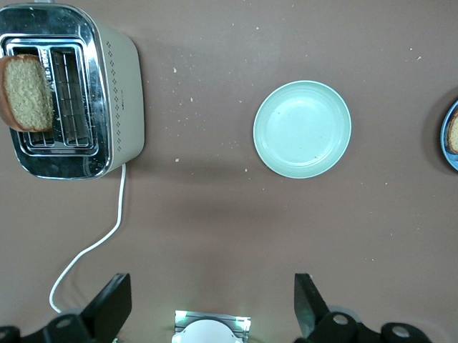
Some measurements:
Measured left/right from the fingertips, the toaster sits 7 inches to the left.
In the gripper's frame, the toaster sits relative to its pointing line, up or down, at 8 inches up.
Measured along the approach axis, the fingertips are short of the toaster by 9 inches.
